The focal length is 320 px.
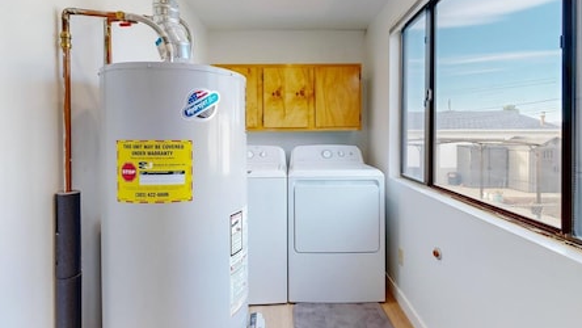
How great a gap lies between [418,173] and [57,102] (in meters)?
2.07

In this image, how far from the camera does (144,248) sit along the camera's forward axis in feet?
3.45

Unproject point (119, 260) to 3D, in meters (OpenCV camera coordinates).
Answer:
(-0.56, 0.31, 1.07)

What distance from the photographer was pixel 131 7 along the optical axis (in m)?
1.57

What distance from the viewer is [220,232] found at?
1.13 m

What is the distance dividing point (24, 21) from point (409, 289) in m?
2.40

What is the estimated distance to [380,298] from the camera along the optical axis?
2432 mm

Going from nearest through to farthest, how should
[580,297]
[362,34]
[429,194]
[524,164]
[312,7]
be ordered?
[580,297] < [524,164] < [429,194] < [312,7] < [362,34]

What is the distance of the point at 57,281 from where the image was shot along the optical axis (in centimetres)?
116

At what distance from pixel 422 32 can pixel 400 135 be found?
813 mm

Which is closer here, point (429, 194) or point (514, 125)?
point (514, 125)

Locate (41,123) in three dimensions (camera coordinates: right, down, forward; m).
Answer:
(-0.83, -0.14, 1.06)

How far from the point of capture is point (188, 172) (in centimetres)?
103

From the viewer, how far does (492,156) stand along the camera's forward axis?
4.75 feet

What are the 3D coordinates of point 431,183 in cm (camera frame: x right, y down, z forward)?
(88, 11, 200)

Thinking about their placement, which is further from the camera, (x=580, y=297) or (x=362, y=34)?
(x=362, y=34)

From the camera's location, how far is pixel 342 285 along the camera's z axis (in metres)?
2.44

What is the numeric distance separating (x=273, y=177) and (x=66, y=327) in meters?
1.46

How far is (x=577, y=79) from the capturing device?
37.4 inches

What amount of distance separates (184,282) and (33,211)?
54cm

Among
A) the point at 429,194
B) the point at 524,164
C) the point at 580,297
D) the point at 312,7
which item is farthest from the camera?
the point at 312,7

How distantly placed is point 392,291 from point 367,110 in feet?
5.51
